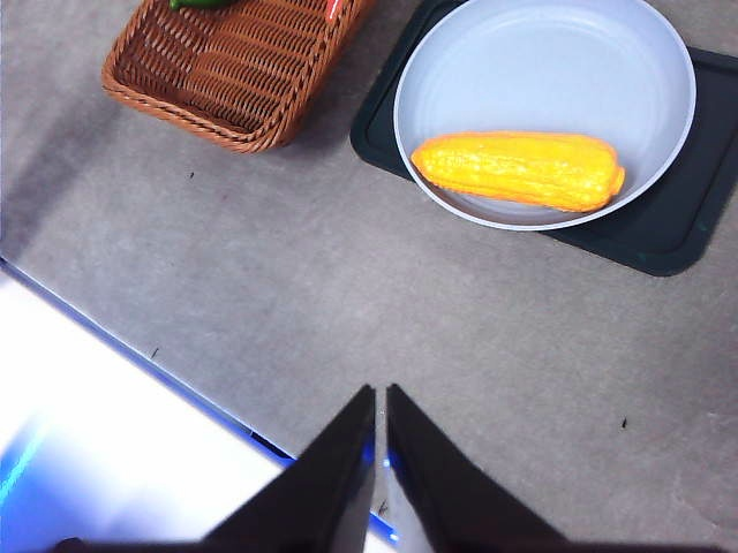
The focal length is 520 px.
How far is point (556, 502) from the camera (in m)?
0.317
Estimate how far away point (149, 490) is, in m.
0.390
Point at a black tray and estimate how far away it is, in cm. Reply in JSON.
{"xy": [660, 233], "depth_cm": 34.0}
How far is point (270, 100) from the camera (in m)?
0.447
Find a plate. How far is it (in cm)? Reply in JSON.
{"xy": [603, 69], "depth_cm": 37.8}
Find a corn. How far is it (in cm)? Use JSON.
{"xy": [562, 172], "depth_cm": 32.0}
